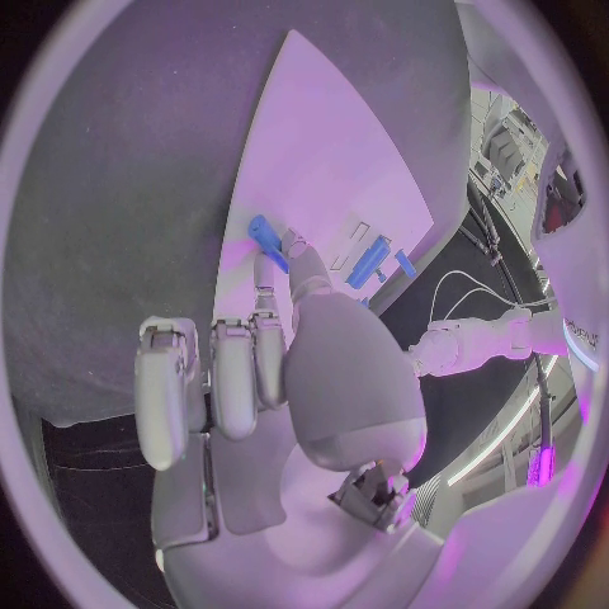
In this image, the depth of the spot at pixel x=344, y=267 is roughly 19.6 cm.
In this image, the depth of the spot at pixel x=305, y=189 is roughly 11.1 cm.
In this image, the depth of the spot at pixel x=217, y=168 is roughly 7.7 cm.
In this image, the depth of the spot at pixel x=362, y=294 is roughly 33.4 cm.
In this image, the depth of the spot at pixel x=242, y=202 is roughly 9.5 cm.
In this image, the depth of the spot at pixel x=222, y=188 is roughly 8.7 cm.
